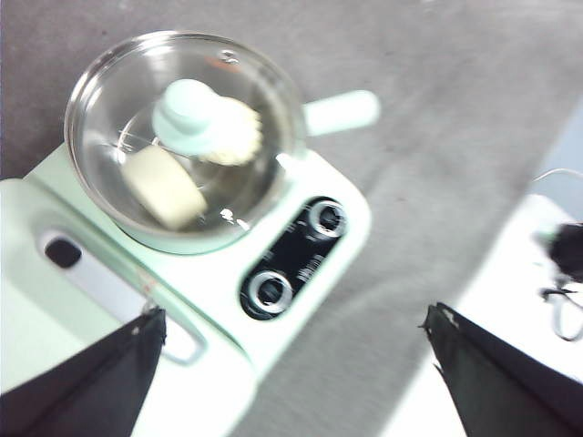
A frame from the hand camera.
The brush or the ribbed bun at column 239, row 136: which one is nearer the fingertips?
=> Among the brush and the ribbed bun at column 239, row 136, the end effector's fingertips are closer to the brush.
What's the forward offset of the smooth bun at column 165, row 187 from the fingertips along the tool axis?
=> To be level with the smooth bun at column 165, row 187, the gripper must still advance 0.175m.
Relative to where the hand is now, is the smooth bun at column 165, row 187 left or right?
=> To bring the tool in line with the smooth bun at column 165, row 187, nudge it left.
